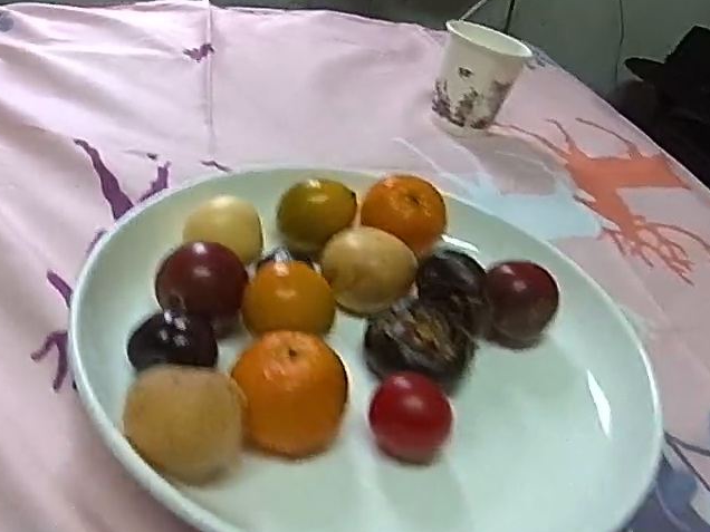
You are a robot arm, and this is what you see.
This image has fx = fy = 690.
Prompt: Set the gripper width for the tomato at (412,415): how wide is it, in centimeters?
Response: About 3.2 centimeters.

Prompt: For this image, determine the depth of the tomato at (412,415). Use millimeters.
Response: Depth: 254 millimeters.

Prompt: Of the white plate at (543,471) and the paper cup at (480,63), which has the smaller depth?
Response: Going with the white plate.

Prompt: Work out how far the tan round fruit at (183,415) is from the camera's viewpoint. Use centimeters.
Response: Looks like 21.1 centimeters.

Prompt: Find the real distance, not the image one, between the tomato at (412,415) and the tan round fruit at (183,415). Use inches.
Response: Around 3.4 inches.

